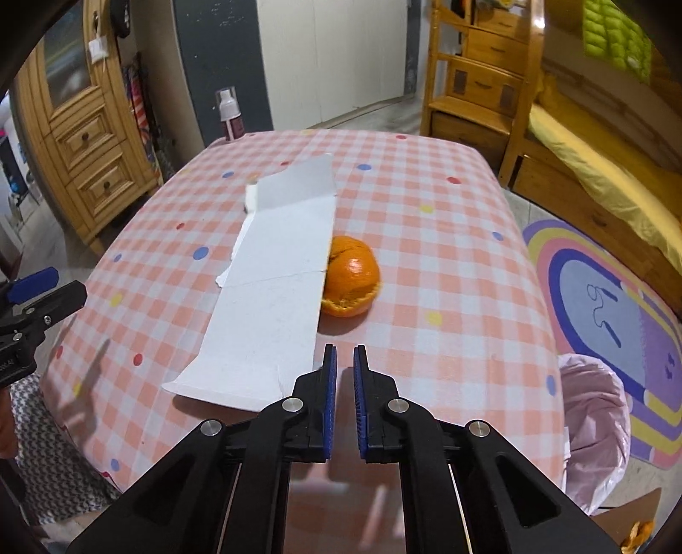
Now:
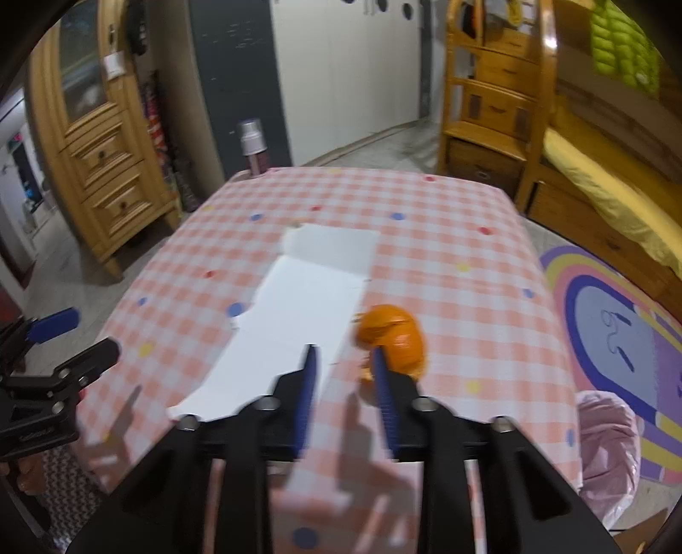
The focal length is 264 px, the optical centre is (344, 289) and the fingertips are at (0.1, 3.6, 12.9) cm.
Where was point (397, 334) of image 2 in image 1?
[348, 258]
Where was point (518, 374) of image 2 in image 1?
[486, 308]
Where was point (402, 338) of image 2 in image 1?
[353, 261]
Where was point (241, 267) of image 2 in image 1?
[211, 216]
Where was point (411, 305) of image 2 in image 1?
[371, 240]
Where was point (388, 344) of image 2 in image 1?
[340, 267]
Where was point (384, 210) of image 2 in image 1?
[352, 162]
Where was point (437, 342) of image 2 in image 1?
[396, 274]
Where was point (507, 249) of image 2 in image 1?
[476, 197]
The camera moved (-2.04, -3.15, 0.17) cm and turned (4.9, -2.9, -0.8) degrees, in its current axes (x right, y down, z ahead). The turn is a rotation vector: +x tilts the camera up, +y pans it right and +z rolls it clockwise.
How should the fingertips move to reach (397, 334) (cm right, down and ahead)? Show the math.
In image 1: (348, 258)
Lens distortion: small
Without the rotation = (348, 258) rotated by (-4.9, 2.9, 0.8) degrees = (362, 281)
Shift in y = 281 - 334 = -53 px
Pixels from centre = 281 - 289 = -8 px
Depth = (focal length · move down - pixels from centre · move ahead) / shift = (264 · (-3.15) - (-8) · 0.17) / (-53) = (-831.6 - (-1.36)) / (-53) = -830.24 / (-53) = 15.7 cm
Right of the camera = (x - centre x) · depth / focal length = (397 - 344) · 15.7 / 264 = 3.2 cm
Down from the camera = (y - centre y) · depth / focal length = (334 - 289) · 15.7 / 264 = 2.7 cm
From the fingertips = (right, down, depth) - fingertips = (3.2, 2.7, 15.7) - (0.1, 3.6, 12.9) = (3.1, -0.9, 2.8) cm
Would the fingertips close on that exact spot? no
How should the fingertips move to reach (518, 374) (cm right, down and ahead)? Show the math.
In image 1: (486, 308)
Lens distortion: too large to triangulate
Estimated depth ≈ 14.7 cm
Right of the camera ≈ 12.1 cm
Down from the camera ≈ 5.9 cm
From the fingertips = (right, down, depth) - fingertips = (12.1, 5.9, 14.7) - (0.1, 3.6, 12.9) = (12.0, 2.3, 1.8) cm
Would the fingertips close on that exact spot? no
